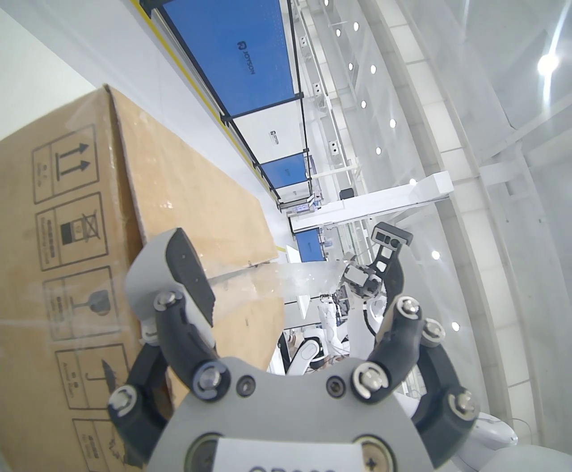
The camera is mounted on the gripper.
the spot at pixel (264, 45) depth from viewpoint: 2.1 m
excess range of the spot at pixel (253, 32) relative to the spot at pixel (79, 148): 1.9 m
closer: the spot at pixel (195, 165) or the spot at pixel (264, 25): the spot at pixel (195, 165)
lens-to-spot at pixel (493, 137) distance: 4.4 m
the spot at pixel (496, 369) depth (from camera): 4.5 m
